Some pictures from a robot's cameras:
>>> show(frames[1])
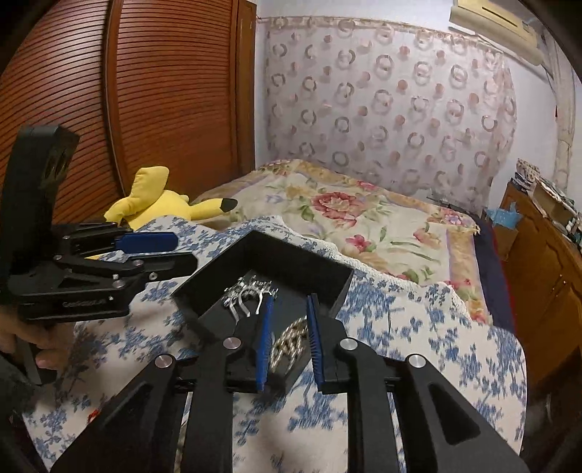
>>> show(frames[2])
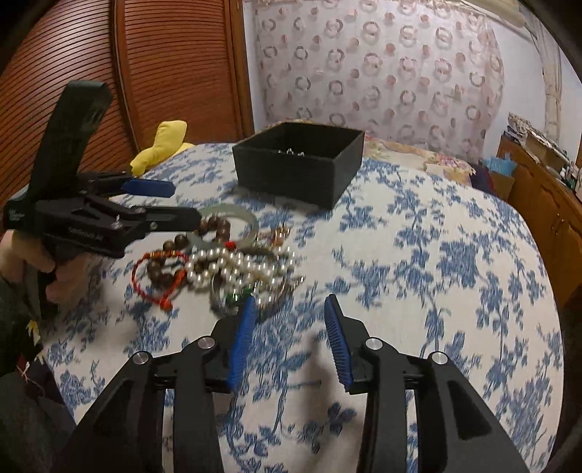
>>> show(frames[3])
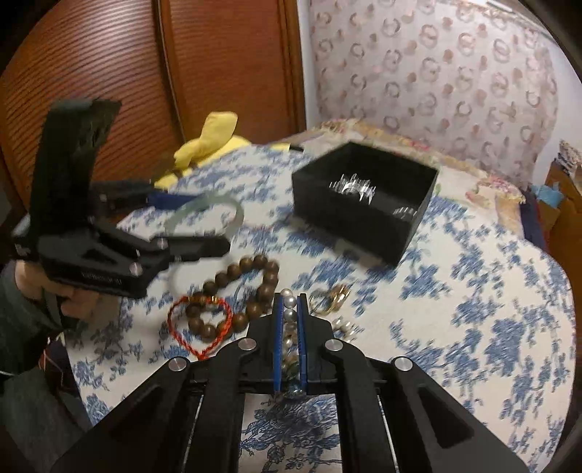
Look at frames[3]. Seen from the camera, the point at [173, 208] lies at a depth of 0.190 meters.
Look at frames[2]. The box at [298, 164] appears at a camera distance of 0.213 meters.
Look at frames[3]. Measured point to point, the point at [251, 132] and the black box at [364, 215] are 1.049 meters apart.
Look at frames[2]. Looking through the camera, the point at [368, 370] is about 0.066 meters away.
